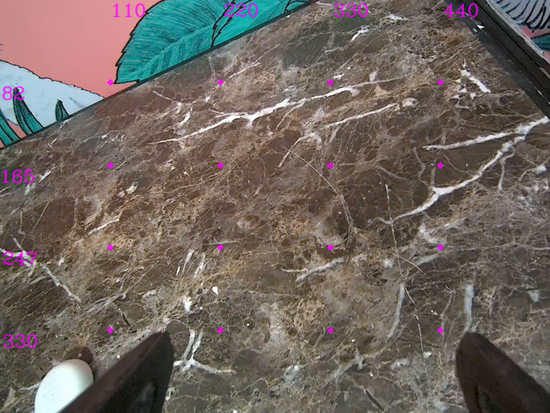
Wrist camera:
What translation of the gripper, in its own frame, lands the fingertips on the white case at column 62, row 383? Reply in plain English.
The move that takes the tool tip to the white case at column 62, row 383, in its own frame, is 9.0 inches to the left, 7.2 inches down and 3.9 inches forward.
